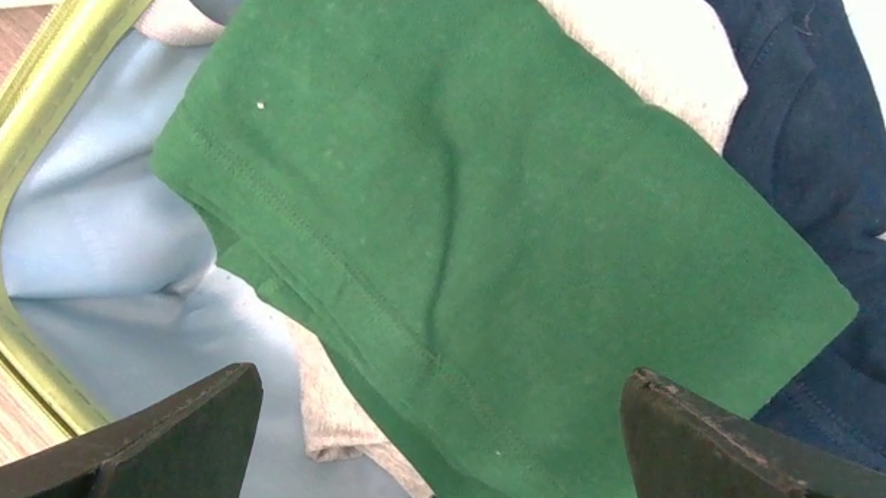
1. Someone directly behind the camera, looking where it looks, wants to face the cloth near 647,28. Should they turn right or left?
Right
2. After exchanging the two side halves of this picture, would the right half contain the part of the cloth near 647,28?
No
